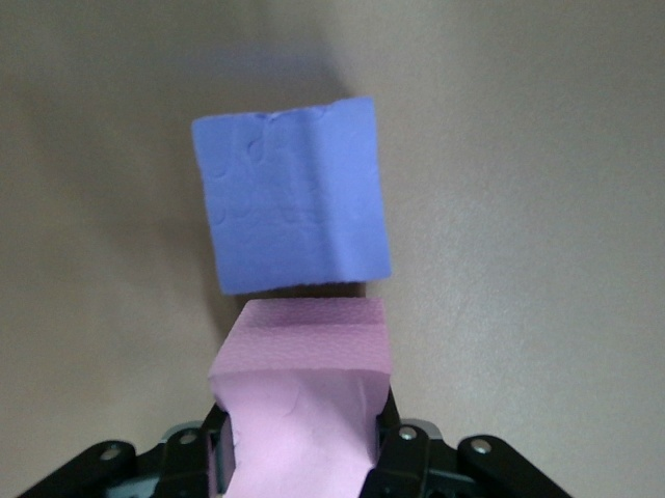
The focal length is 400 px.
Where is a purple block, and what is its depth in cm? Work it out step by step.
Position in the image: (291, 208)
Edge pixels: (281, 111), (304, 284)
Apparent size = √((304 - 281)² + (284 - 111)²) = 175 px
True size ≈ 5.4 cm
Depth = focal length × true size / apparent size = 400 × 5.4 / 175 = 12.3 cm
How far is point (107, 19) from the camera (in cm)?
17.3
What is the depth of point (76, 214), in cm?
19.4
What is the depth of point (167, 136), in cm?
18.3
